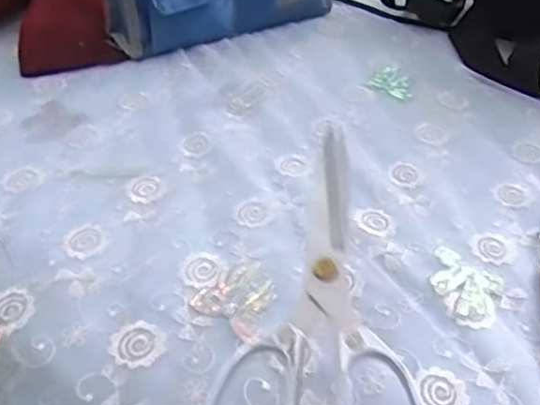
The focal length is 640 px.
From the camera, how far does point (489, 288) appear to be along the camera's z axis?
0.32 m

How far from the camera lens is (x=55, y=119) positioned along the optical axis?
1.448ft

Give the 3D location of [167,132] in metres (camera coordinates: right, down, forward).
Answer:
(-0.066, -0.046, 0.430)

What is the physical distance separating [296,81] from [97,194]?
18.1cm

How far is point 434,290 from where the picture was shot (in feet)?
1.05

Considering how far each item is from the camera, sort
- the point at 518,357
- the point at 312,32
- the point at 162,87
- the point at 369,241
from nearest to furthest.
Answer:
1. the point at 518,357
2. the point at 369,241
3. the point at 162,87
4. the point at 312,32

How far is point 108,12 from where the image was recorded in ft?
1.70

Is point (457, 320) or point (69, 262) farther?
point (69, 262)

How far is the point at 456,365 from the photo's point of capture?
28.8 centimetres

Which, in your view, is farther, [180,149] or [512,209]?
[180,149]

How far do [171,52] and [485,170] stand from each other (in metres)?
0.26

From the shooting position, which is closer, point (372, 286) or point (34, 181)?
point (372, 286)

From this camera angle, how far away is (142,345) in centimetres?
30.2

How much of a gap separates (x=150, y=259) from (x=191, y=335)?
5.5 centimetres

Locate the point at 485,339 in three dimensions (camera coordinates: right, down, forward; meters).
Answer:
(0.103, 0.065, 0.296)

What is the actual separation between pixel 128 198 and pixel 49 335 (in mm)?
98

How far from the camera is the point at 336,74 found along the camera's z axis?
0.49 meters

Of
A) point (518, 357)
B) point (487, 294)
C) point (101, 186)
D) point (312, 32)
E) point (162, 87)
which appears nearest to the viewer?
point (518, 357)

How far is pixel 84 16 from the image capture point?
0.52m

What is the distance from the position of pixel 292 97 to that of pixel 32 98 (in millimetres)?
181

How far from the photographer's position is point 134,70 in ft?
1.62

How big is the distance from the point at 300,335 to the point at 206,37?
1.075 ft

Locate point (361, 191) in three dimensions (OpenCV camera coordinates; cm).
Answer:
(5.6, -0.7, 38.2)
